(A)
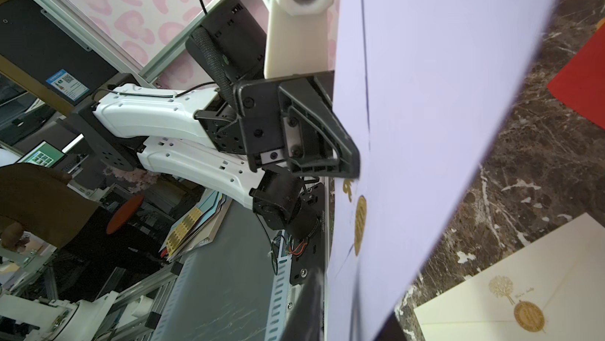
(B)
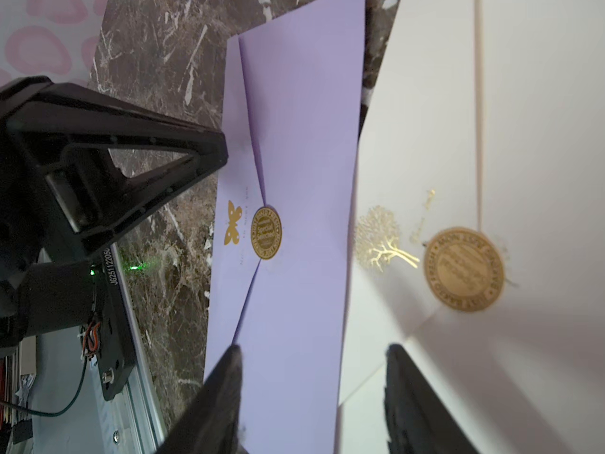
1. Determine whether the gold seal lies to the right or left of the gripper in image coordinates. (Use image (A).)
right
